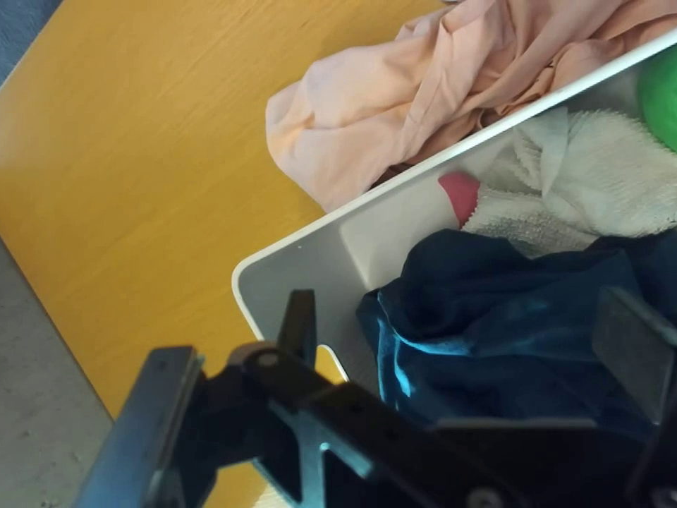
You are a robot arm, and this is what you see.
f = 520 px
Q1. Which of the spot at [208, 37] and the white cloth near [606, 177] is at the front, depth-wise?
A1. the white cloth near [606, 177]

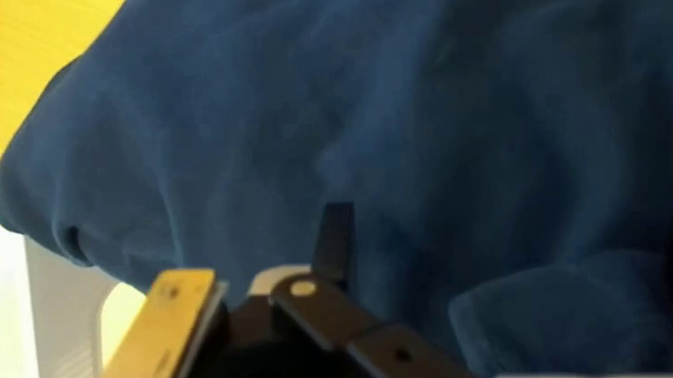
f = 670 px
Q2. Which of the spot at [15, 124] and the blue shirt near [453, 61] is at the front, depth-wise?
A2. the blue shirt near [453, 61]

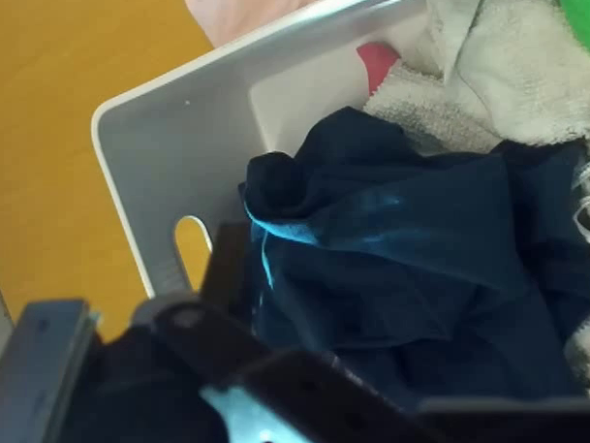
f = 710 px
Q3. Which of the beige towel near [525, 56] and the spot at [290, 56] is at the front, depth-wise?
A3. the beige towel near [525, 56]

